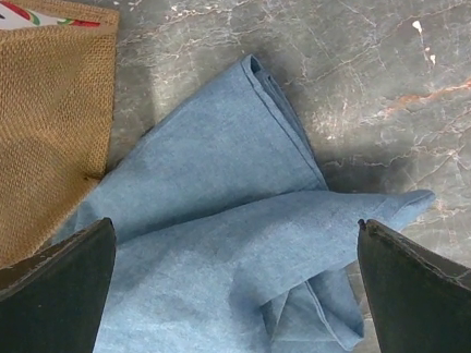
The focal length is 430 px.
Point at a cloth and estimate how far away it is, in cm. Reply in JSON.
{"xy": [231, 294], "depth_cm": 26.9}
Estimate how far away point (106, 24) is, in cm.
28.6
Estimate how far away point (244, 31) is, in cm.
29.0
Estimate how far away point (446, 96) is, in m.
0.293
